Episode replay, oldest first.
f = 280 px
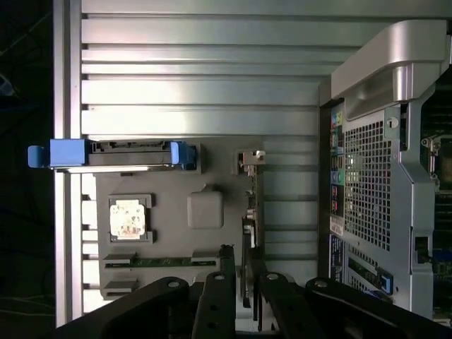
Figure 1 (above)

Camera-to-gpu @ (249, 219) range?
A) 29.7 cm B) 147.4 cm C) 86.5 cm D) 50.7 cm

A) 29.7 cm

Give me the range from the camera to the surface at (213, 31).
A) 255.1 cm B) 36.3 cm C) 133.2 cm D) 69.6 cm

B) 36.3 cm

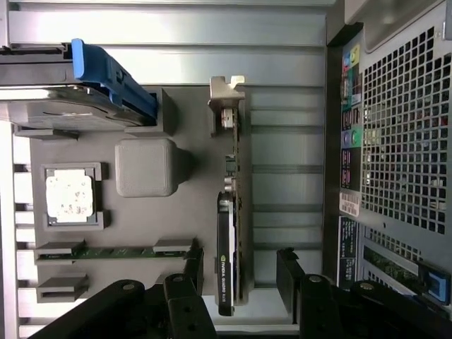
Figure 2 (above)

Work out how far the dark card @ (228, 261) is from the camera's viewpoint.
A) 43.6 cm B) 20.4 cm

B) 20.4 cm

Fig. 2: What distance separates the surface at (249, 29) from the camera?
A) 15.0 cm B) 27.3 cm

B) 27.3 cm

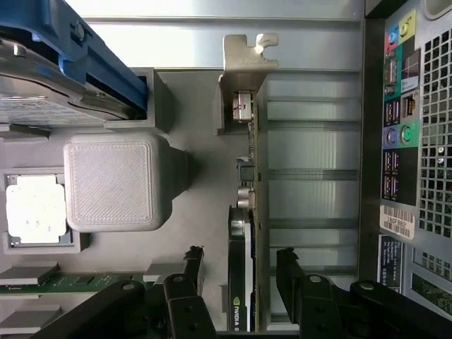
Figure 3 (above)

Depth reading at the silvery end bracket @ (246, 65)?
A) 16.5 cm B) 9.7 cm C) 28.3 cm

B) 9.7 cm

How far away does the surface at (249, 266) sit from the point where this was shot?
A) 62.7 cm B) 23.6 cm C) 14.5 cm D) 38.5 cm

C) 14.5 cm

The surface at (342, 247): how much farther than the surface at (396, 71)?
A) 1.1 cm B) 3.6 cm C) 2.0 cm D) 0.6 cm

B) 3.6 cm

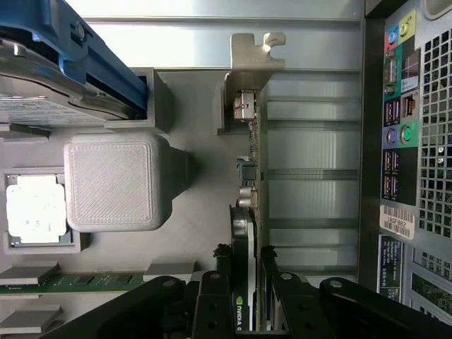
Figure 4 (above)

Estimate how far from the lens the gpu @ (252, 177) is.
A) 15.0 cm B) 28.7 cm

A) 15.0 cm

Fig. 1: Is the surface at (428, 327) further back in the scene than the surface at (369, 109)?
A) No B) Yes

A) No

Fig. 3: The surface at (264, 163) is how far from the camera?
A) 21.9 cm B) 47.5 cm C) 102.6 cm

A) 21.9 cm

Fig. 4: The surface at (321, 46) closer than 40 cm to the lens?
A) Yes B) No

A) Yes

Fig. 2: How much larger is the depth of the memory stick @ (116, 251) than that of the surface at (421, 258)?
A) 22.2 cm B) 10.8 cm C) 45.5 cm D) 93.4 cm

B) 10.8 cm

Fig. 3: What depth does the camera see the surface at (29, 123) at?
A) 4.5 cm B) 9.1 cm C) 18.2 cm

C) 18.2 cm

